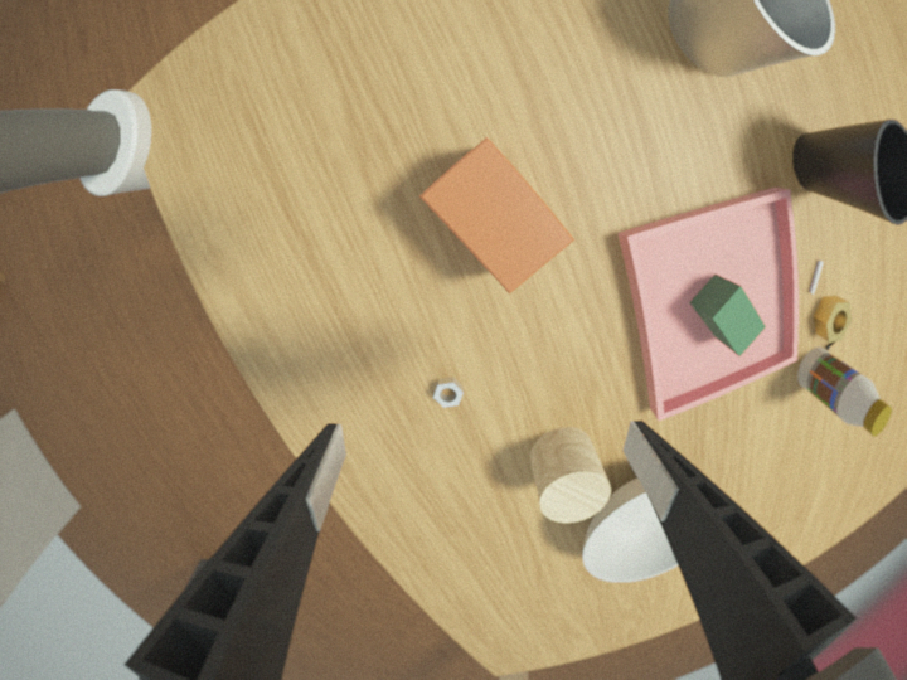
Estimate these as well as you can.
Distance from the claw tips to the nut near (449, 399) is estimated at 163 mm.
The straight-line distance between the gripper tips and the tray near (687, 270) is 217 mm.
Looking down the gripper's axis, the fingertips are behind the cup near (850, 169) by 70 mm.
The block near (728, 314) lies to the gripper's right.
